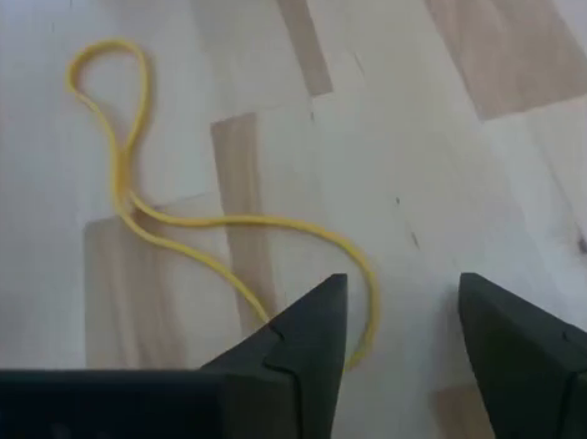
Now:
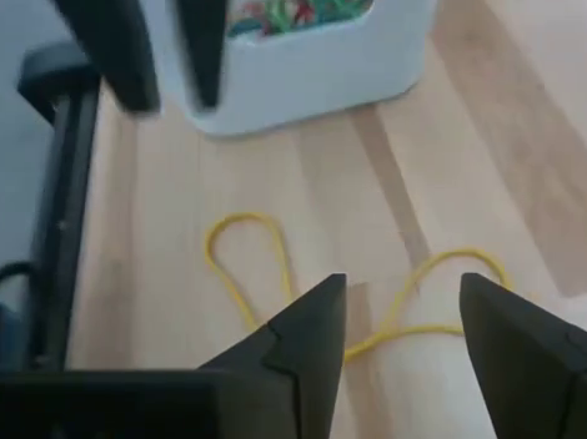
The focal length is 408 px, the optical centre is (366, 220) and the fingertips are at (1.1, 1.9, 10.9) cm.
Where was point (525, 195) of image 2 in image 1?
[450, 20]
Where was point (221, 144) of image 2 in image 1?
out of view
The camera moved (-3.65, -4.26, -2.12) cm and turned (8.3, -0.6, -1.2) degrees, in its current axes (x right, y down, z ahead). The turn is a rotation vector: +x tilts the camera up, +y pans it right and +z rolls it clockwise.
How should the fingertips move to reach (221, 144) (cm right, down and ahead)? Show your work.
In image 1: out of view, so can't triangulate
Depth ≈ 20.1 cm
Right of the camera = (x − centre x) × depth / focal length = (221 − 366) × 20.1 / 408 = -7.1 cm
Down from the camera = (y − centre y) × depth / focal length = (144 − 220) × 20.1 / 408 = -3.7 cm
From the fingertips = (right, down, depth) − fingertips = (-7.1, -3.7, 20.1) − (1.1, 1.9, 10.9) = (-8.2, -5.6, 9.2) cm
If I closed now, would that point be between the fingertips? no
